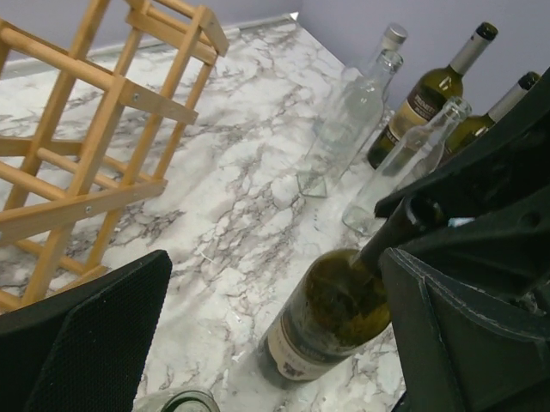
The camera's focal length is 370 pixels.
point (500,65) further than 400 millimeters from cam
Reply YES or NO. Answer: YES
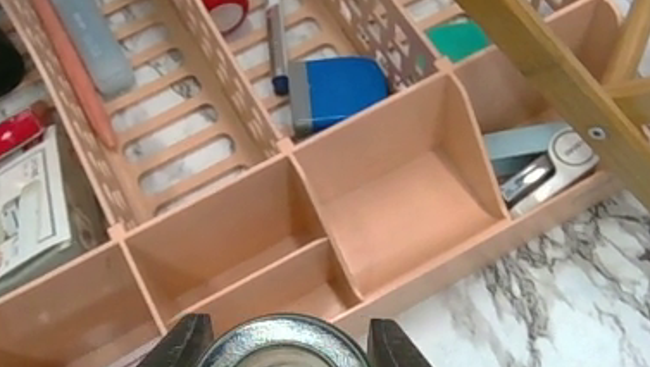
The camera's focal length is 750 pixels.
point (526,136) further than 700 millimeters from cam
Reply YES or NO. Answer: NO
